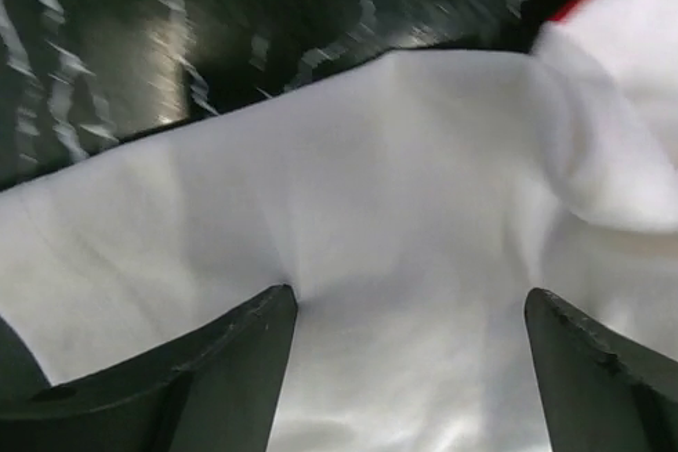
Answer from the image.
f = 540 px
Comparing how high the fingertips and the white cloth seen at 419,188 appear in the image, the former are lower.
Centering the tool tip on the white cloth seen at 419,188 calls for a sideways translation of 0.3 cm right.
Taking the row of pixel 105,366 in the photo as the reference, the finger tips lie above it.
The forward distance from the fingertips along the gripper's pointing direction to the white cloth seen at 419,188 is 1.8 cm.
